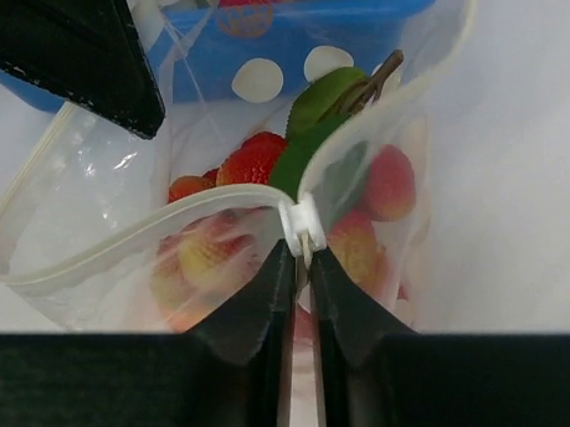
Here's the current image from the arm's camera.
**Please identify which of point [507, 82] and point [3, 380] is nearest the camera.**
point [3, 380]

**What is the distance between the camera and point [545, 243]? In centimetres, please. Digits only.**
35.6

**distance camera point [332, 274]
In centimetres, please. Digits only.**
11.3

